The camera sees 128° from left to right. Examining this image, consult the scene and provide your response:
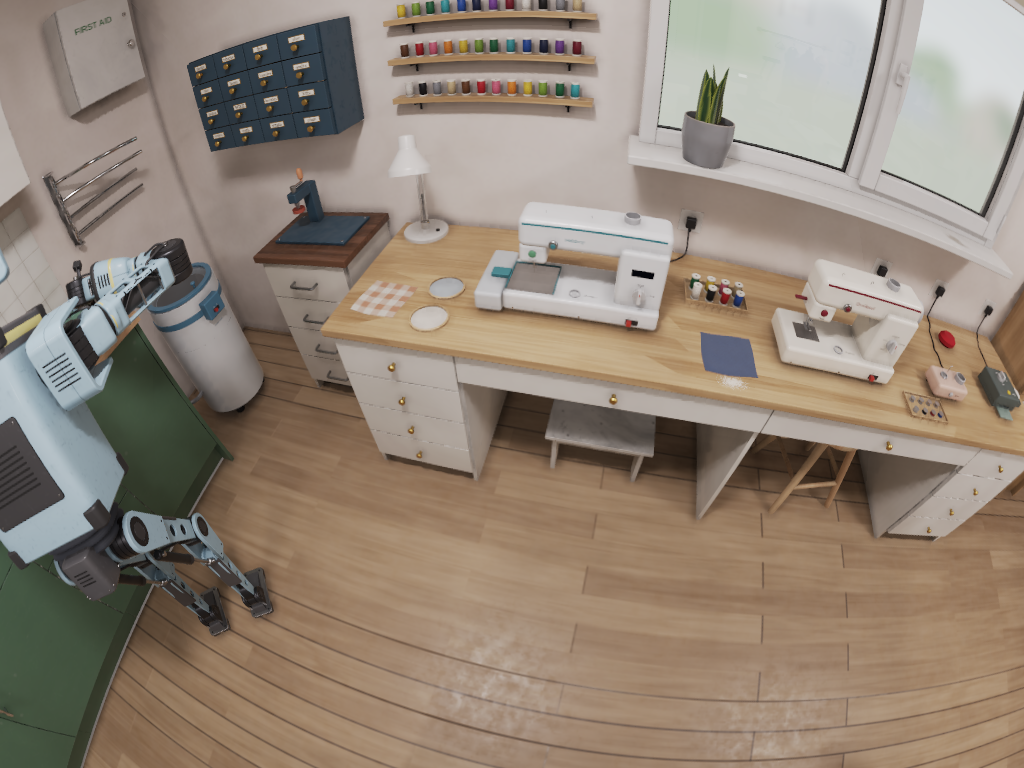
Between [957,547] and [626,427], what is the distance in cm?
188.7

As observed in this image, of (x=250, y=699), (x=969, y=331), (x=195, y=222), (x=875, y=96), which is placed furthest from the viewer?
(x=195, y=222)

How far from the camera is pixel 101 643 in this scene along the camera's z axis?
103.3 centimetres

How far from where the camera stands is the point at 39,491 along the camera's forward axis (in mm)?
544

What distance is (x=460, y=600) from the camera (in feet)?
4.83

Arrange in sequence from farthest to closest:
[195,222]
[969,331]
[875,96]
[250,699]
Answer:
[195,222]
[969,331]
[250,699]
[875,96]

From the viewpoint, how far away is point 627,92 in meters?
1.17

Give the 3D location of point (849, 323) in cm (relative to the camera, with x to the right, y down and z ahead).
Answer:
(117.3, -21.0, 128.0)

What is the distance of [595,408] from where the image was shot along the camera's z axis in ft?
5.63

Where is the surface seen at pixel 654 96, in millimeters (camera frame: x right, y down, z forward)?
(413, -832, 1100)

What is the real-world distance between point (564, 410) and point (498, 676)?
0.99 m

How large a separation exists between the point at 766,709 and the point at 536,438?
142.9 centimetres

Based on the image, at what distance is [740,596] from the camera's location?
1419 millimetres

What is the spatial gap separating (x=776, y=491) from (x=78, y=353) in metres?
2.33

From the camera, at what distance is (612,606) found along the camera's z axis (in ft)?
4.72

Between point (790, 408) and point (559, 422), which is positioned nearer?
point (790, 408)

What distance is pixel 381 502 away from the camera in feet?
5.69

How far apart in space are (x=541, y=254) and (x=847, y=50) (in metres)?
1.17

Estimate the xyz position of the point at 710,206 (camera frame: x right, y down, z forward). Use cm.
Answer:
(67.6, -60.4, 137.7)

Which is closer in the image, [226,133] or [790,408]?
[790,408]

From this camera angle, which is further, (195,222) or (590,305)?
(195,222)

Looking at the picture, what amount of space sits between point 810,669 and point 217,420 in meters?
2.86

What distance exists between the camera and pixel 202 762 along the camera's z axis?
37.84 inches
